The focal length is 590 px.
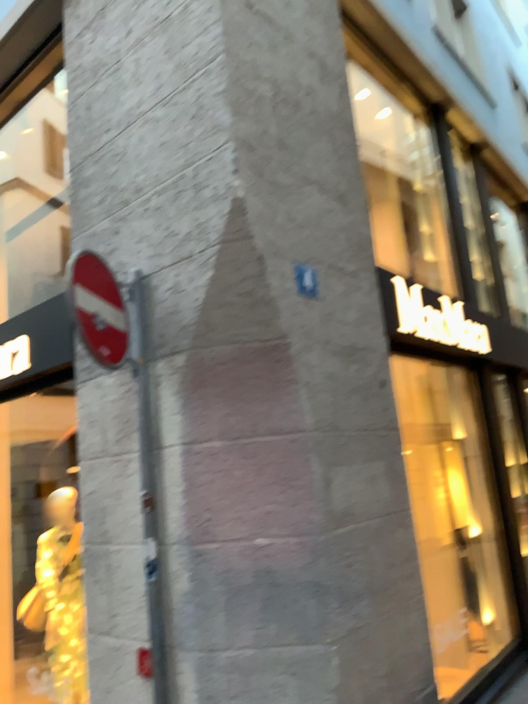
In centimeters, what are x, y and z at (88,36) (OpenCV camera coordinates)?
(-107, -188, 361)

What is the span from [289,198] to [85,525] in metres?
2.04

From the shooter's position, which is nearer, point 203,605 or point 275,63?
point 203,605

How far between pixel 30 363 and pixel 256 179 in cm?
188

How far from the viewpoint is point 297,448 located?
8.84ft

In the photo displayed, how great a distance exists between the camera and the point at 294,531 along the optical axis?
8.60 feet

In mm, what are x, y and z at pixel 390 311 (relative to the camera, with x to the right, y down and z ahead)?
(853, -225, 3955)

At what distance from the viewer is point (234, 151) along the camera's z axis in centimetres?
274

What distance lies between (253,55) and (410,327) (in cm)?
203

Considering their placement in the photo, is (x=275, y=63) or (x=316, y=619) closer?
(x=316, y=619)

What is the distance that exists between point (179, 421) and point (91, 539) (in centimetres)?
90

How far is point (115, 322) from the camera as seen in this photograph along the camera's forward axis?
9.14 ft

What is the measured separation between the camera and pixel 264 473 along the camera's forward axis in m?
2.68

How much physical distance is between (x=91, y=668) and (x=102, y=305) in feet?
6.04

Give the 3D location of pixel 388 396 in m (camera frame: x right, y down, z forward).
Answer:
(0.74, 0.31, 3.53)

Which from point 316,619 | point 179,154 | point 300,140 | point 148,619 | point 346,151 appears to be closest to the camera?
point 316,619

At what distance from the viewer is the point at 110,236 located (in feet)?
10.6

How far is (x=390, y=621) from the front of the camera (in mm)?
3014

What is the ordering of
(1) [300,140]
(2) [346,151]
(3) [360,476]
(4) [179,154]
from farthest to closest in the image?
(2) [346,151] → (1) [300,140] → (3) [360,476] → (4) [179,154]

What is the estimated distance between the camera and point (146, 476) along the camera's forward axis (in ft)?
9.33

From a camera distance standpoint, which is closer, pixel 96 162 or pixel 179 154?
pixel 179 154

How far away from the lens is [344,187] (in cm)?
361

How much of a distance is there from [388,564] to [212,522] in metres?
1.05
